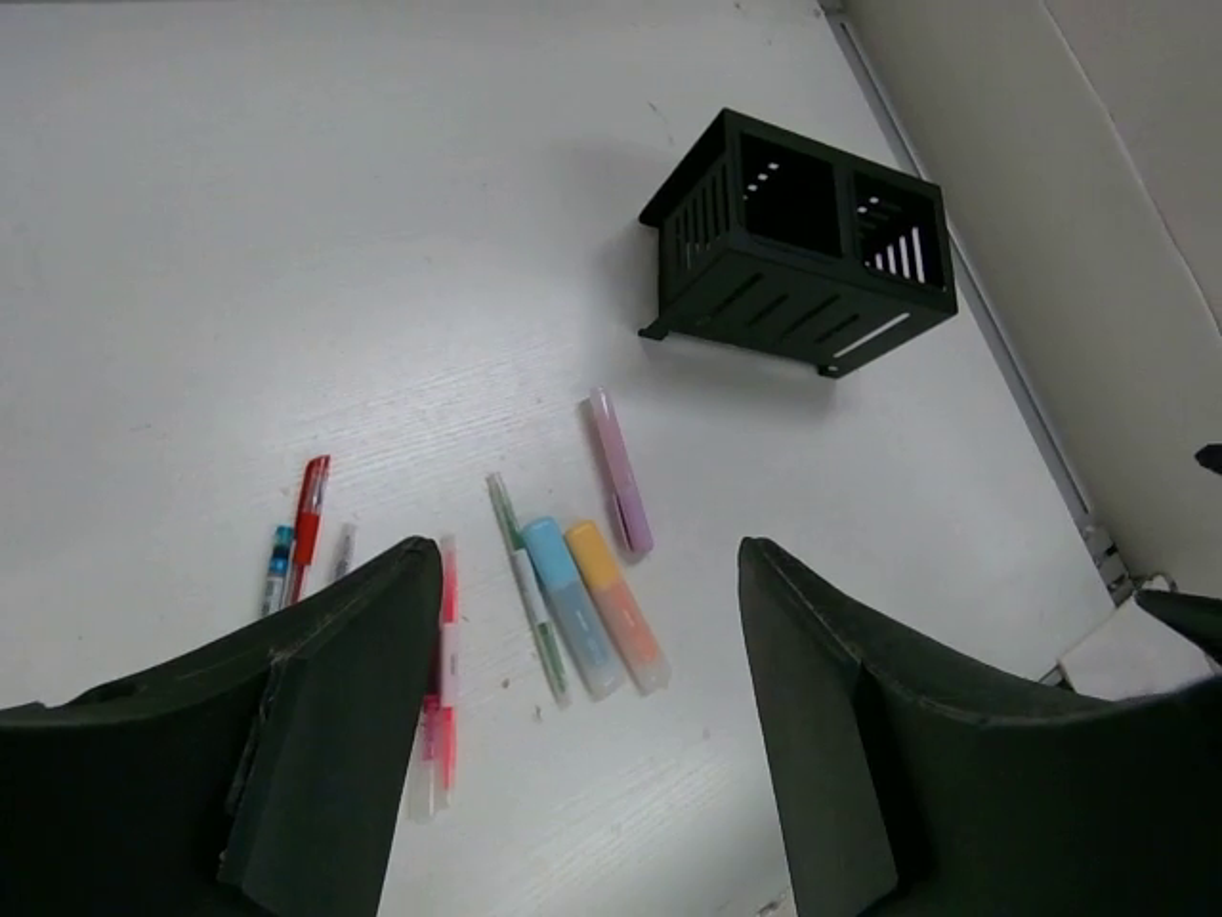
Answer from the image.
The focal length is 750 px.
**If you removed whichever of the red pen at (x=319, y=467) or the blue pen at (x=575, y=612) is further left in the image, which would remain?**
the blue pen

**To put the red pen at (x=319, y=467) on the opposite side of the blue pen at (x=575, y=612) in the camera's view, should it be moved right or left?**
right

